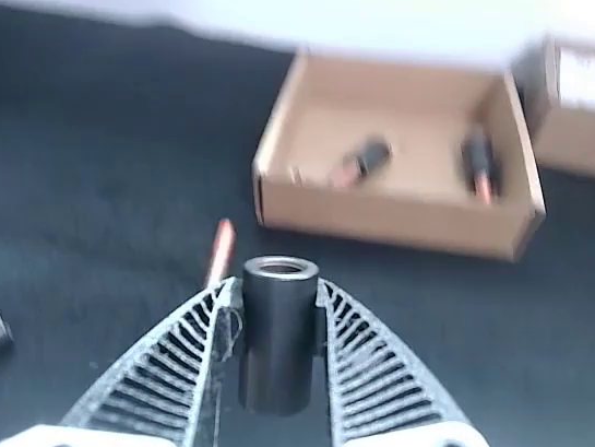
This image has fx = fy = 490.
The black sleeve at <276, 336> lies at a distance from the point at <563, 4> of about fifteen inches.
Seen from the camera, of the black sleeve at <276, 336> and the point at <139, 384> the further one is the black sleeve at <276, 336>.
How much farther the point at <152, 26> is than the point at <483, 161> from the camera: seven inches.
